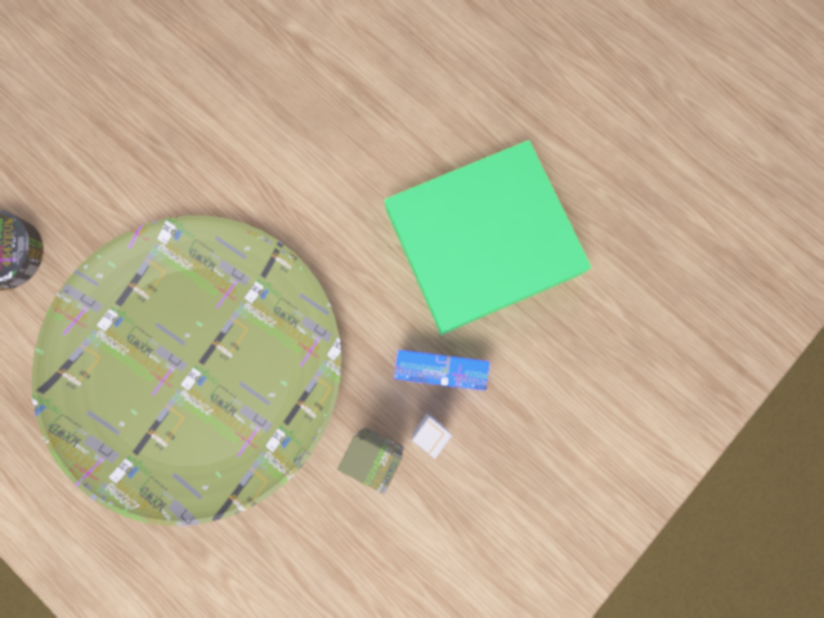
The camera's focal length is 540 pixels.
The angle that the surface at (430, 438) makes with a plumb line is 90°.
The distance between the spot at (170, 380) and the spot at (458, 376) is 24.3cm.
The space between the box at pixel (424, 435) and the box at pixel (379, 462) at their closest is 1.3cm.
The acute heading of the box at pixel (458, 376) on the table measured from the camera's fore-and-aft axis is 83°.
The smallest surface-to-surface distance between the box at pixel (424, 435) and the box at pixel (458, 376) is 2.5cm.
